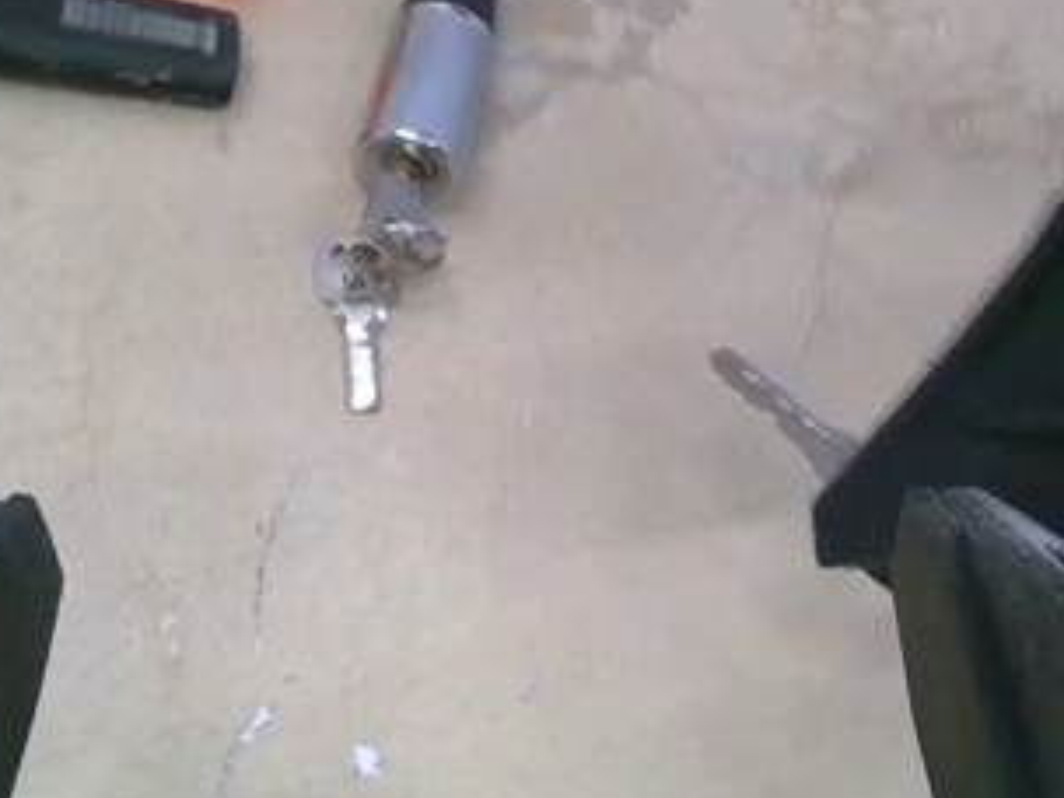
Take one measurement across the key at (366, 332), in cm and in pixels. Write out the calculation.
Real size ≈ 3.3 cm
Endpoints: (343, 243), (381, 385)
Apparent size = sqrt((381 - 343)^2 + (385 - 243)^2) = 147 px
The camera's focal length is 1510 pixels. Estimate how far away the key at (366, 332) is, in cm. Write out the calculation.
Distance from the camera = focal length * real size / apparent size = 1510 * 3.3 / 147 = 33.9 cm
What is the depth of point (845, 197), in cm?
38.9
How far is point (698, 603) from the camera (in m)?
0.319
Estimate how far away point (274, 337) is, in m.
0.314
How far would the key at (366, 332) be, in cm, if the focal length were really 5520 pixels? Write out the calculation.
Distance from the camera = focal length * real size / apparent size = 5520 * 3.3 / 147 = 123.9 cm
